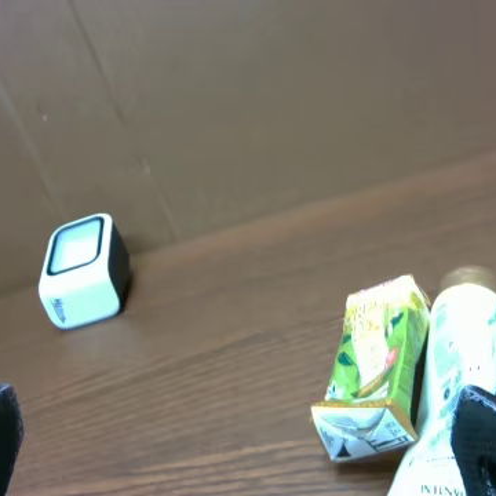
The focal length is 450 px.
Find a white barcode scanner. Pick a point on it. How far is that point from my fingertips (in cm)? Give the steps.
Where the fingertips would meet: pixel (233, 410), depth: about 9.5 cm
White barcode scanner: pixel (87, 270), depth: about 50.8 cm
Forward = object depth - fingertip depth = 50.8 - 9.5 = 41.3 cm
Right of the fingertips: about -16.7 cm
Down from the fingertips: about -0.7 cm
Total distance = sqrt(forward^2 + right^2 + down^2) = sqrt(41.3^2 + (-16.7)^2 + (-0.7)^2) = 44.6 cm
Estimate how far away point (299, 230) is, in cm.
55.4
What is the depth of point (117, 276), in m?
0.54
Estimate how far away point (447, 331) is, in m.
0.27
